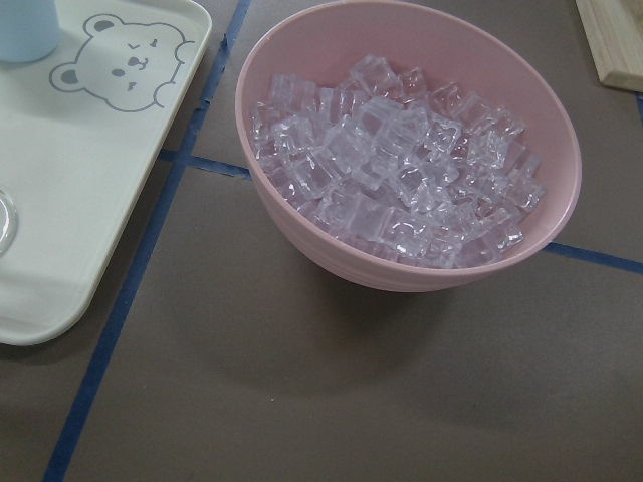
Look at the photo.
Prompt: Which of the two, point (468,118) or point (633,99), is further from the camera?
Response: point (633,99)

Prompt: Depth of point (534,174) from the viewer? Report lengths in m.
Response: around 0.304 m

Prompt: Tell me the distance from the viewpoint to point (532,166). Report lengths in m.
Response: around 0.303 m

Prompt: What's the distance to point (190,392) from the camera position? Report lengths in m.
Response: around 0.269 m

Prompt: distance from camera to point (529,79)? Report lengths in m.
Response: around 0.306 m

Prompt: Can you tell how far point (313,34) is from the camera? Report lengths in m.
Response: around 0.307 m

